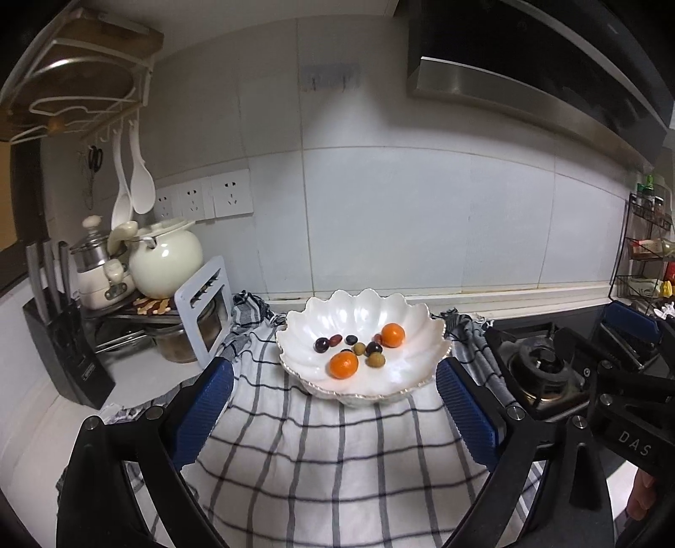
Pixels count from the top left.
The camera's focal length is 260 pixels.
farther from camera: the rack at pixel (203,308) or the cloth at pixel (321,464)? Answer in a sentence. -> The rack is further away.
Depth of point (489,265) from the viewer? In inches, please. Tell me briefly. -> Around 20.8 in.
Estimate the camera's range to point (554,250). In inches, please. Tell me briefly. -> About 19.6 in.
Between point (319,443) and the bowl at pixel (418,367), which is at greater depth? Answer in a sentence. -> The bowl at pixel (418,367) lies farther out.
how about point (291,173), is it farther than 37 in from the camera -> Nope
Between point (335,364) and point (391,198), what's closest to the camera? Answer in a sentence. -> That's point (335,364).
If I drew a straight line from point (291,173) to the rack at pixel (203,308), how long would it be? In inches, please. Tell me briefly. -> 11.7 in
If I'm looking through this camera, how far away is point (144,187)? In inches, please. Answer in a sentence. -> The camera is 14.1 in from point (144,187).
